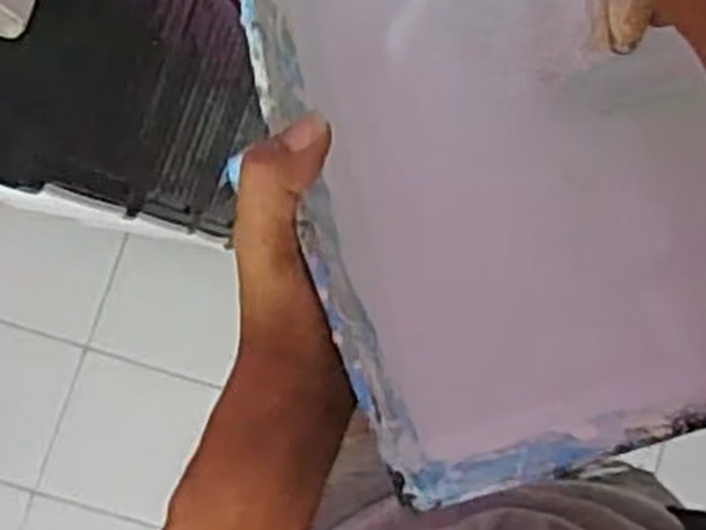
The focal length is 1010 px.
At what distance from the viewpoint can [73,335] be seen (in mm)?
2259

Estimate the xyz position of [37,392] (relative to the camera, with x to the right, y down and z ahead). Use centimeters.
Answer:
(-64.3, 26.3, 228.8)

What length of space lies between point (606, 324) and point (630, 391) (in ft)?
0.102

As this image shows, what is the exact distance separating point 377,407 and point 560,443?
78mm

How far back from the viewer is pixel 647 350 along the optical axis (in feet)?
1.425

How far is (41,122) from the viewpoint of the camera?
1.061 m

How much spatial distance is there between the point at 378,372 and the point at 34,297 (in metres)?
1.964

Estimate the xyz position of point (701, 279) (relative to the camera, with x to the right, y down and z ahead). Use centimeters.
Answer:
(15.2, 0.7, 42.4)

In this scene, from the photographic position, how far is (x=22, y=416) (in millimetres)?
2295

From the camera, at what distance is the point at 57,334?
2.265 meters

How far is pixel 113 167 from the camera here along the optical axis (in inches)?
42.93

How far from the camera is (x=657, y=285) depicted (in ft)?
1.415

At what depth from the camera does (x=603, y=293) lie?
1.451 ft

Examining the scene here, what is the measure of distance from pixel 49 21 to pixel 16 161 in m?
0.142

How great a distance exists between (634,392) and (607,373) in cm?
1.5

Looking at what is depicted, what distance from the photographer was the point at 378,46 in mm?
457

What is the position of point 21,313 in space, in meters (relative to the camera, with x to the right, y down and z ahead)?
(-0.671, 0.097, 2.266)

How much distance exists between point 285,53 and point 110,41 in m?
0.675
